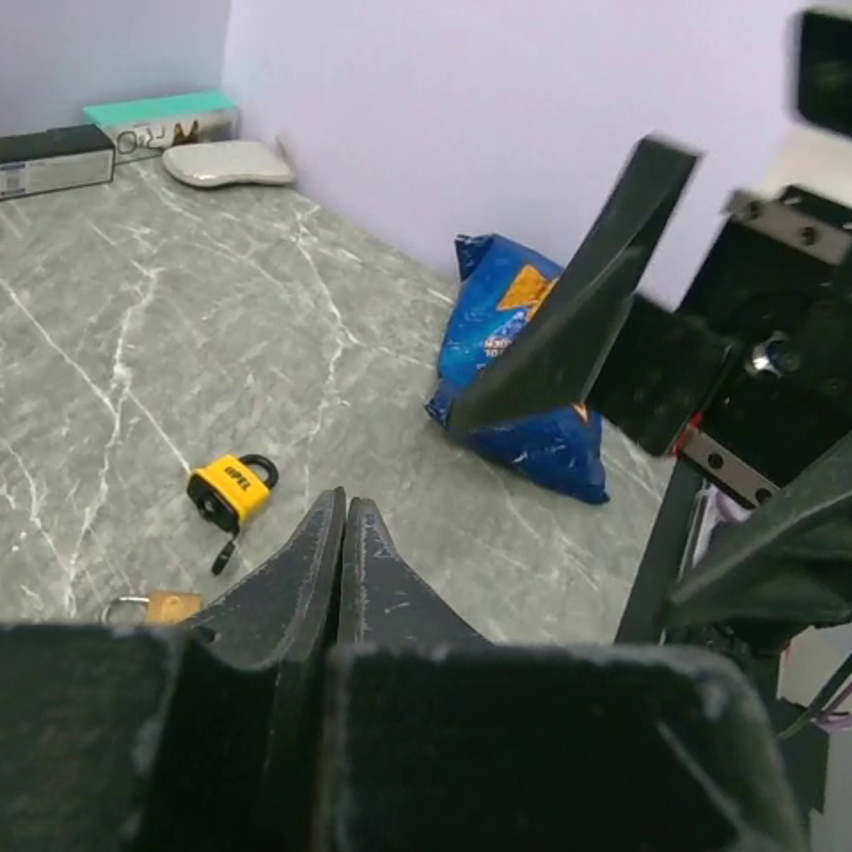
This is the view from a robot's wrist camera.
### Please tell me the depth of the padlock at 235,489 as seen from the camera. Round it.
about 48 centimetres

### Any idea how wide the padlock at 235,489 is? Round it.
about 5 centimetres

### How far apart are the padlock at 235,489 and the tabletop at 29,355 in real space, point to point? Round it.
about 21 centimetres

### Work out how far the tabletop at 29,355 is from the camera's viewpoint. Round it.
about 54 centimetres

